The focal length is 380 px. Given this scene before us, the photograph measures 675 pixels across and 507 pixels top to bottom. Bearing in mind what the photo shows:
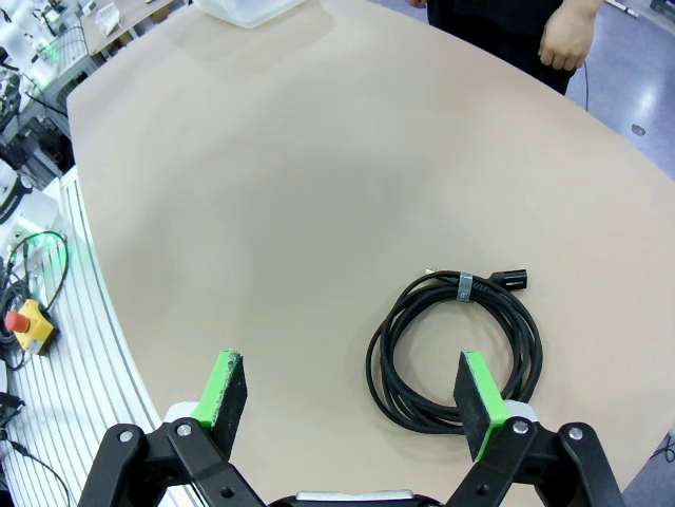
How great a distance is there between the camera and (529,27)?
1.806 feet

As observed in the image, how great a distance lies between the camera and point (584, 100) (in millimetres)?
1476

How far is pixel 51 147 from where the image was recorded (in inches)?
69.36

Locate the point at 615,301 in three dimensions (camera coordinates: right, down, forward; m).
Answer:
(0.253, 0.036, 0.285)

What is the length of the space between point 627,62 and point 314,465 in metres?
2.514

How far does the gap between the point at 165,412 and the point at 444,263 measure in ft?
1.001

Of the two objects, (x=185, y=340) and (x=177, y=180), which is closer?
(x=185, y=340)

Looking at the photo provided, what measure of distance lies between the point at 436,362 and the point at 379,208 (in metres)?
0.162

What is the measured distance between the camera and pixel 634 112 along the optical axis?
1395mm

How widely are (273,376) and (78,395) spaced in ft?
1.501

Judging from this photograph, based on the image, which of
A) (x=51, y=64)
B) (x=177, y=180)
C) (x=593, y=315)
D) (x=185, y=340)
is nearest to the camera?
(x=593, y=315)

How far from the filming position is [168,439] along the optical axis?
3.51 inches

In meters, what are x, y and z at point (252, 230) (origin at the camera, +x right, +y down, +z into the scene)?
(-0.093, -0.034, 0.399)

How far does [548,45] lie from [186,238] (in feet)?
2.120

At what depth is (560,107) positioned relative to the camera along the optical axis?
0.390 metres

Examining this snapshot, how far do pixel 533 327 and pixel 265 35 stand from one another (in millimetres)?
624

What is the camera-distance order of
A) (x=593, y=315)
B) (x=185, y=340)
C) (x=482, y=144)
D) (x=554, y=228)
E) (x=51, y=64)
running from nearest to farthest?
1. (x=593, y=315)
2. (x=554, y=228)
3. (x=185, y=340)
4. (x=482, y=144)
5. (x=51, y=64)

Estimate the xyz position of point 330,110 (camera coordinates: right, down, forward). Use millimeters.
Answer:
(-11, -192, 457)

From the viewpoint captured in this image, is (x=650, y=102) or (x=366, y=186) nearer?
(x=366, y=186)

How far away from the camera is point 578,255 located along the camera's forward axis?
12.28 inches

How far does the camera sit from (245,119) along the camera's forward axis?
48.6 cm

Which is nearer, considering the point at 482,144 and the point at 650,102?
the point at 482,144

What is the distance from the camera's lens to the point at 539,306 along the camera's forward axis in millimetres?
301
